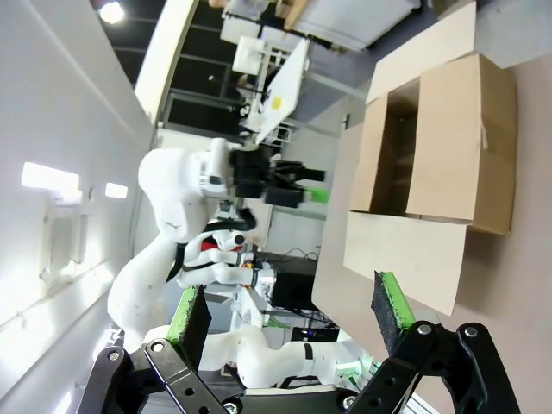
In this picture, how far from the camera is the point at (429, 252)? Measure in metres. 0.417 metres
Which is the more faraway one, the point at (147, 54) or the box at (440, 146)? The point at (147, 54)
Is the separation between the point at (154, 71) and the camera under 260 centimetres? No
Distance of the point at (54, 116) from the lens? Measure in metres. 2.032 metres
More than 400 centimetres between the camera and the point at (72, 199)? No
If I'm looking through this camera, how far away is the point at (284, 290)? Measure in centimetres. 197.3 centimetres
